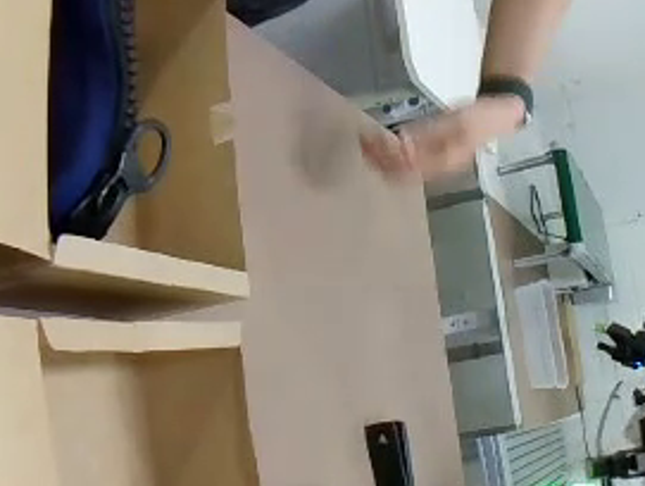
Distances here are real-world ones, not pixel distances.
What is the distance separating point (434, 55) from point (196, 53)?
42.37 inches

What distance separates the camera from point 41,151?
0.396 metres

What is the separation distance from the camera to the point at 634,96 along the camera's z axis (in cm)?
341.9

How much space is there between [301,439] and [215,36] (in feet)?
1.198

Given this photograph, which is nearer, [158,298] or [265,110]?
[158,298]

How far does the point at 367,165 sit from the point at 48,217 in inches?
26.53

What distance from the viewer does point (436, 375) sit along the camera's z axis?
115.6 cm

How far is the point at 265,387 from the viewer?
0.722 m

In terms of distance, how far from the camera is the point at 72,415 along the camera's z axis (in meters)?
0.501

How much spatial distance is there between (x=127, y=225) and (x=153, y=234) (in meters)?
0.020

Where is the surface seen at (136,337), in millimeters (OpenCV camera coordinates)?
(-95, 46, 430)

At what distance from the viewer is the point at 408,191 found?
1182mm

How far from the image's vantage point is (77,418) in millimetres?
503

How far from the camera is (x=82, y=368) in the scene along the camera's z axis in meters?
0.517

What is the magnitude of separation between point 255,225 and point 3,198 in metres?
0.412

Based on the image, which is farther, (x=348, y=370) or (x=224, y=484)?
(x=348, y=370)

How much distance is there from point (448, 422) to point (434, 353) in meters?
0.098

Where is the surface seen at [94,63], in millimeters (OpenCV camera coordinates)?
(-120, -94, 434)

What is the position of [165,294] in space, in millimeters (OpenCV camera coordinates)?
(-91, 28, 492)

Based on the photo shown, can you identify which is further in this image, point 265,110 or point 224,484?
point 265,110

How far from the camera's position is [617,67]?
3.337 metres
